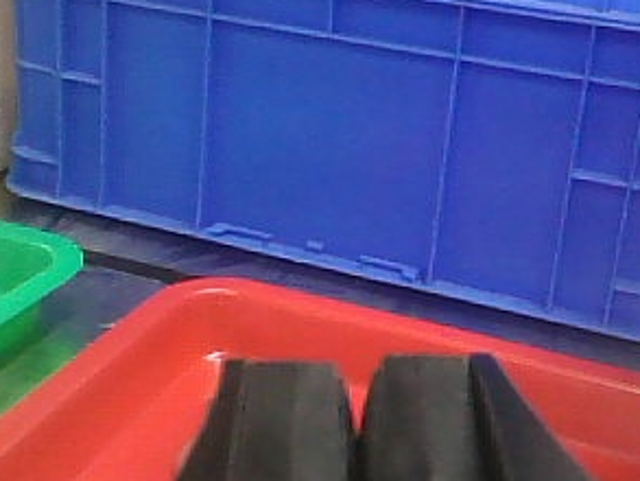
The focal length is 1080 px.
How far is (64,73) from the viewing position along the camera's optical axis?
0.612m

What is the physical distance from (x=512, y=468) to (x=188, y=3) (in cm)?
50.5

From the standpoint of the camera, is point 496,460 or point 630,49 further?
point 630,49

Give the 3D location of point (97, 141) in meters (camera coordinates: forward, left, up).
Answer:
(0.621, 0.128, 0.057)

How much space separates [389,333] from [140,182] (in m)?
0.210

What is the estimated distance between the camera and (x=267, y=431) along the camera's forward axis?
9.9cm

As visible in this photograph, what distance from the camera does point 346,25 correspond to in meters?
0.540

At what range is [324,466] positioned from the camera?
9.4cm

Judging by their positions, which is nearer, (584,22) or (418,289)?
(584,22)

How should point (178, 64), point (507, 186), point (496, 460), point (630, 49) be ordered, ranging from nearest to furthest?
point (496, 460), point (630, 49), point (507, 186), point (178, 64)

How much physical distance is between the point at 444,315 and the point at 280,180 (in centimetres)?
11.6

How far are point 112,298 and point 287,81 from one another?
14.3 centimetres

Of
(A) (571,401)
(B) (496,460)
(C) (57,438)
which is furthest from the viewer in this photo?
(A) (571,401)

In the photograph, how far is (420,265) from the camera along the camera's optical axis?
574 mm

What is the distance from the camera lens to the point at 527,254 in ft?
1.799

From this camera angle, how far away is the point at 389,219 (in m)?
0.573

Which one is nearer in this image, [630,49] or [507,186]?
[630,49]

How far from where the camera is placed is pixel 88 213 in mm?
646

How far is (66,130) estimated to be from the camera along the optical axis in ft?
2.052

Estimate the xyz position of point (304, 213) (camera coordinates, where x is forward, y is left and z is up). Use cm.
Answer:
(59.0, 0.8, 1.5)

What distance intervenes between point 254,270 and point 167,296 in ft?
0.357

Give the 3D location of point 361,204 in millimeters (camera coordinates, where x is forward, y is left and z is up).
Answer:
(575, -22, 19)

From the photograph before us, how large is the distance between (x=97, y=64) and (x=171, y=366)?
0.205m
